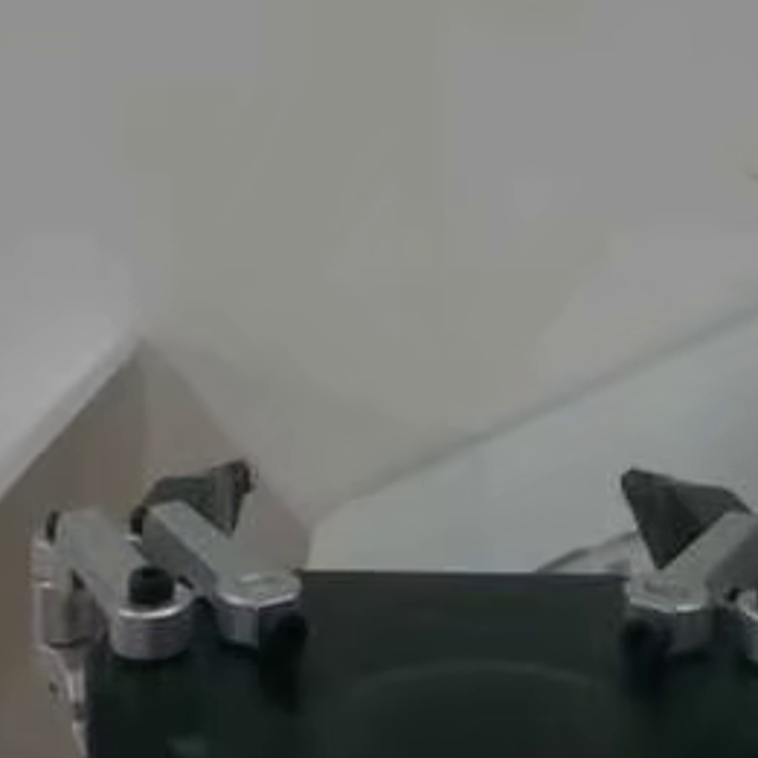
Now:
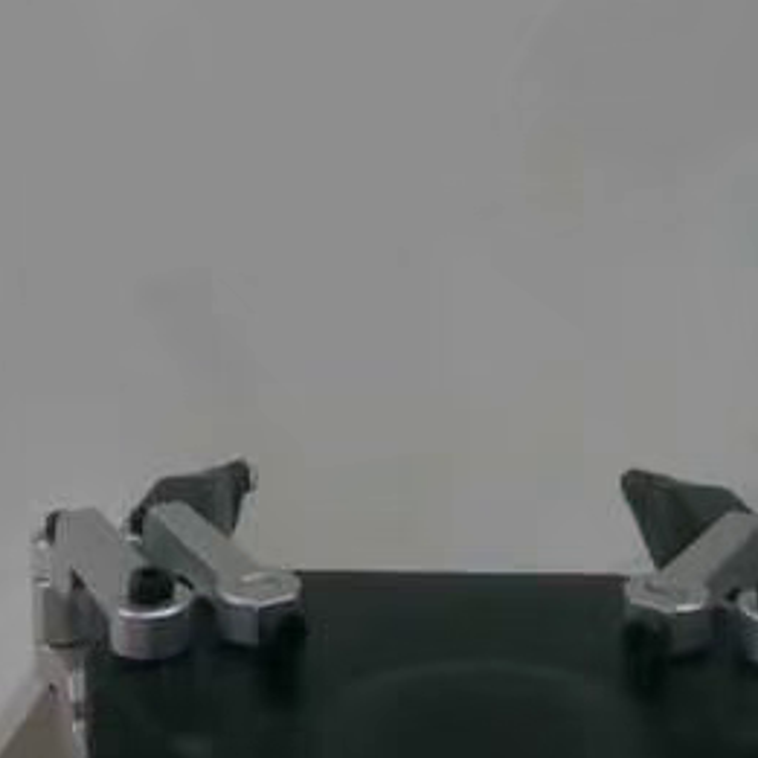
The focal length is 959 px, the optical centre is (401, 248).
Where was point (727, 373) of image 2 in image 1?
[733, 170]
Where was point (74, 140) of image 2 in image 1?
out of view
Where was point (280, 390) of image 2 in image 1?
[279, 182]
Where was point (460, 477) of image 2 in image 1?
[459, 272]
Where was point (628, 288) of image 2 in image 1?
[636, 81]
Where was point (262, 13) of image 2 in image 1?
out of view
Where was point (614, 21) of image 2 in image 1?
out of view
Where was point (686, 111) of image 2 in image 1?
out of view
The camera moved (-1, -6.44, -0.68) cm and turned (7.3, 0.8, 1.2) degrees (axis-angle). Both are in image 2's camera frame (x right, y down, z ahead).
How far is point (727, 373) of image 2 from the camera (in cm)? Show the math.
Match in image 1: (733, 170)
Lens distortion: small
With the camera's turn undone = (733, 170) rotated by (-7.3, -0.8, -1.2) degrees = (717, 286)
Disparity in y = 286 − 373 = -87 px
Pixels from centre = 286 − 248 = 38 px
Depth = (focal length × move down − pixels from centre × move ahead) ÷ disparity = (959 × (-6.44) − 38 × (-0.68)) ÷ (-87) = (-6175.96 − (-25.84)) ÷ (-87) = -6150.12 ÷ (-87) = 70.7 cm
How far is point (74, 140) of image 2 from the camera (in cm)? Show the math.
Match in image 1: out of view, so can't triangulate
Depth ≈ 71.9 cm
